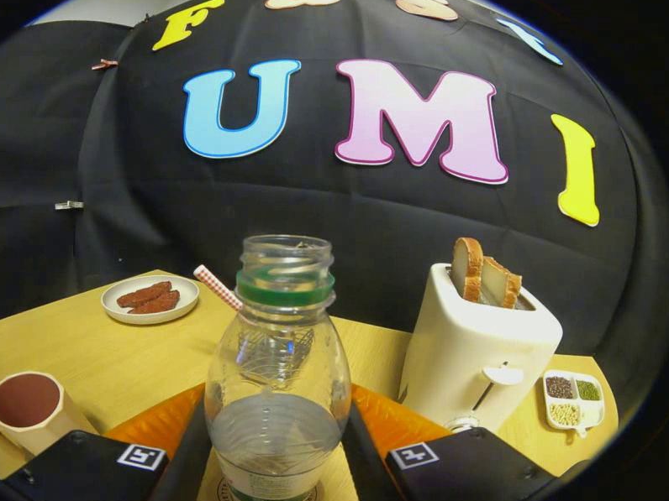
[request] The surface at (320, 235): more than 1000 millimeters from the lens or not?
[reply] No.
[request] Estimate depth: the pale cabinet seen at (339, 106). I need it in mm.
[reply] No pale cabinet in this image.
[request] how far away is the surface at (490, 398) from the camera in this shot
I need it in mm.
[reply] 173
[request] how far away is the tabletop seen at (123, 357) from the surface at (123, 384)
I need it in mm.
[reply] 66
